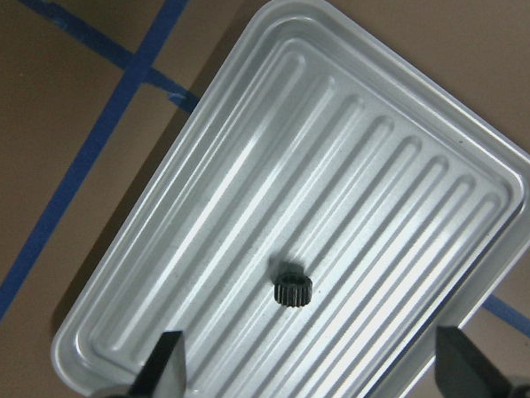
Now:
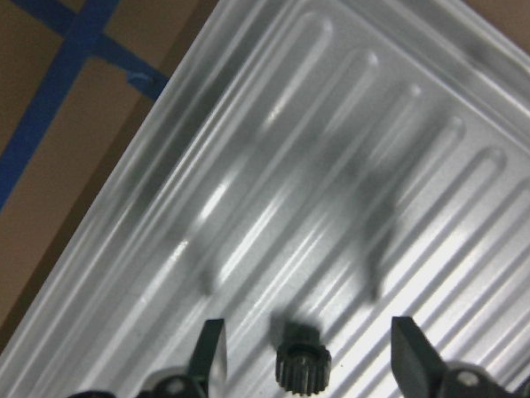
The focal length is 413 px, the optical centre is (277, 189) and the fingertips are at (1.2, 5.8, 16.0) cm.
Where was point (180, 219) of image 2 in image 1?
[206, 191]
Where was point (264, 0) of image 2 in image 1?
[260, 44]
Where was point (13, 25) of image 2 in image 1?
[88, 63]
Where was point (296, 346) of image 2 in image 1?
[288, 277]
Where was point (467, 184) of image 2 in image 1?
[397, 161]
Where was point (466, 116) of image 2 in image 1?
[394, 116]
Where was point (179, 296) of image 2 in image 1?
[205, 246]
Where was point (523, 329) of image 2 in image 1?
[441, 259]
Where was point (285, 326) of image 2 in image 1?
[279, 264]
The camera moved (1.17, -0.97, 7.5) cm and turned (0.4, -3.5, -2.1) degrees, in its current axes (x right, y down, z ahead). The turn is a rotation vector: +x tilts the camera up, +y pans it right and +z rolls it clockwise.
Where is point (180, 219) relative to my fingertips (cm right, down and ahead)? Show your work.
In image 1: (206, 191)
Lens distortion: small
Without the rotation = (206, 191) rotated by (-0.4, 3.5, 2.1) degrees = (232, 192)
Shift in x = 232 - 180 = 52 px
Pixels from centre = 232 - 277 = -45 px
Depth = (focal length * move right - pixels from centre * move ahead) / shift = (413 * 1.17 - (-45) * 7.5) / 52 = (483.21 - (-337.5)) / 52 = 820.71 / 52 = 15.8 cm
Right of the camera = (x - centre x) * depth / focal length = (180 - 277) * 15.8 / 413 = -3.7 cm
Down from the camera = (y - centre y) * depth / focal length = (219 - 189) * 15.8 / 413 = 1.1 cm
From the fingertips = (right, down, depth) - fingertips = (-3.7, 1.1, 15.8) - (1.2, 5.8, 16.0) = (-4.9, -4.7, -0.2) cm
Would the fingertips close on that exact spot? no
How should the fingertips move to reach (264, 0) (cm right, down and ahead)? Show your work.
In image 1: (260, 44)
Lens distortion: small
Without the rotation = (260, 44) rotated by (-0.4, 3.5, 2.1) degrees = (291, 47)
Shift in y = 47 - 0 = 47 px
Pixels from centre = 47 - 189 = -142 px
Depth = (focal length * move down - pixels from centre * move ahead) / shift = (413 * (-0.97) - (-142) * 7.5) / 47 = (-400.61 - (-1065)) / 47 = 664.39 / 47 = 14.1 cm
Right of the camera = (x - centre x) * depth / focal length = (264 - 277) * 14.1 / 413 = -0.4 cm
Down from the camera = (y - centre y) * depth / focal length = (0 - 189) * 14.1 / 413 = -6.5 cm
From the fingertips = (right, down, depth) - fingertips = (-0.4, -6.5, 14.1) - (1.2, 5.8, 16.0) = (-1.6, -12.3, -1.9) cm
Would the fingertips close on that exact spot? no
